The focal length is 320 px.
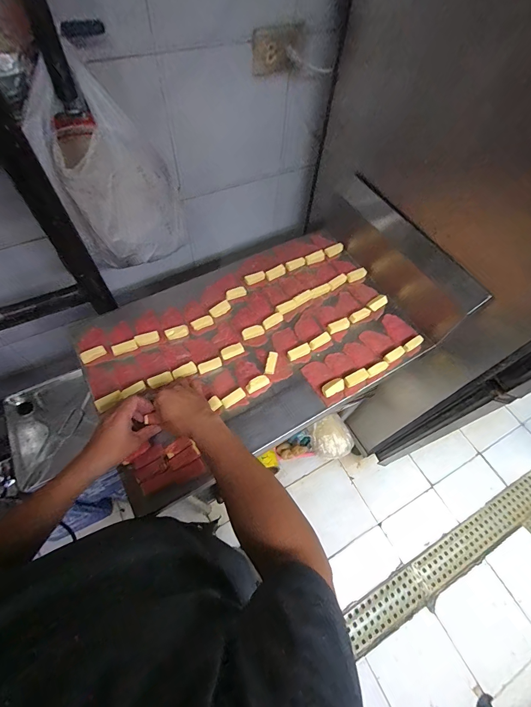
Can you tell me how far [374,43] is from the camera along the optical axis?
647mm

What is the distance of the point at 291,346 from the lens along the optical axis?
27.16 inches

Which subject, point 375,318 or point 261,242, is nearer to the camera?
point 375,318

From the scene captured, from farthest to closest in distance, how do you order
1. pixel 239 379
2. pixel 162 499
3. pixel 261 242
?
pixel 261 242
pixel 239 379
pixel 162 499

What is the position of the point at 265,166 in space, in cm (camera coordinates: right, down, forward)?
(0.1, -56.1, 95.5)

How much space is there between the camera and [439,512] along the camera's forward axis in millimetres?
1411

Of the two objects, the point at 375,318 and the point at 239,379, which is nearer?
the point at 239,379

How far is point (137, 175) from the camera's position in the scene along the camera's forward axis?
0.63 m

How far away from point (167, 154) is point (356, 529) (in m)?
1.50

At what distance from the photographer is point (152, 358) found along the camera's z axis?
668 millimetres

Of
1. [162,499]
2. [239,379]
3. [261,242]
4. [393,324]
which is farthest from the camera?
[261,242]

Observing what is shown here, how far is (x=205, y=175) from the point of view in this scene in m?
0.88

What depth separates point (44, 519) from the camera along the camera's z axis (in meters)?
0.41

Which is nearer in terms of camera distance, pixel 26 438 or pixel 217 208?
pixel 26 438

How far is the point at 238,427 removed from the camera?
602 millimetres

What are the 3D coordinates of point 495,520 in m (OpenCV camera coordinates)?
(1.005, 0.731, 1.395)

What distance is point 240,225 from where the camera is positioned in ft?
3.51

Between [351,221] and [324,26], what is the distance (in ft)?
1.36

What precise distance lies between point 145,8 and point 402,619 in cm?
182.7

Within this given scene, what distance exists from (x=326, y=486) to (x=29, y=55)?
5.157 feet

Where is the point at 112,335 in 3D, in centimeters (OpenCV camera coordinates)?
(-33.4, -3.9, 69.5)

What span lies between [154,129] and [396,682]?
73.84 inches

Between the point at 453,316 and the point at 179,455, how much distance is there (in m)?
0.62
